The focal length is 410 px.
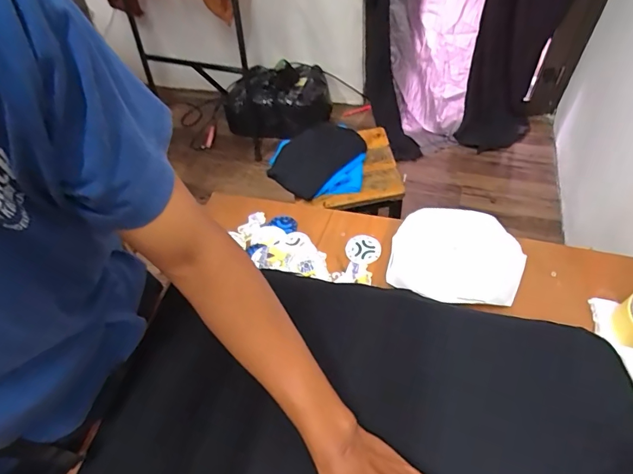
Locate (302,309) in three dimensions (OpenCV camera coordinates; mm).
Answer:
(-19, 97, 556)

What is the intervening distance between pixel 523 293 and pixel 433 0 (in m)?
1.499

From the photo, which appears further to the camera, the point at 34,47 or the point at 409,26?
the point at 409,26

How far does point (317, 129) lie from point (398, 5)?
0.788 m

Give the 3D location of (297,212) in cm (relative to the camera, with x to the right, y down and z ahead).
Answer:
(-3.6, -4.6, 78.1)

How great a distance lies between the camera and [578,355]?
47.0 cm

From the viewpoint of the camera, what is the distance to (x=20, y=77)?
0.749 feet

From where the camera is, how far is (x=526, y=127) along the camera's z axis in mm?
2014

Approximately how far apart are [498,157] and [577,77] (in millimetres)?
486

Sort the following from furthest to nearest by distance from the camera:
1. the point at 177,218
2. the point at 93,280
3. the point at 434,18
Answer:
the point at 434,18
the point at 93,280
the point at 177,218

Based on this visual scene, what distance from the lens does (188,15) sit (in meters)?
1.780

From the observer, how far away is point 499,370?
0.466 m

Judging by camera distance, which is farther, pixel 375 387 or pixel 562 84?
pixel 562 84

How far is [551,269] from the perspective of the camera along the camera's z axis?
2.184 ft

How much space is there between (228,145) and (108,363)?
1.709 metres

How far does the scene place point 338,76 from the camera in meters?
2.017

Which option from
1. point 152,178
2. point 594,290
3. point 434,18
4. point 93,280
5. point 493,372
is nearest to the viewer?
point 152,178

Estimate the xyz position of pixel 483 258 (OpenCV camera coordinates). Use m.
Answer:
(0.261, 0.033, 0.645)

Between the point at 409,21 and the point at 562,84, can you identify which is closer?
the point at 409,21

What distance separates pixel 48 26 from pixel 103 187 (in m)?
0.105

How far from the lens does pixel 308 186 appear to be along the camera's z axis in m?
1.173

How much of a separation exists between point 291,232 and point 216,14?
4.377 ft

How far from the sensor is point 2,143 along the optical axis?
0.855 ft
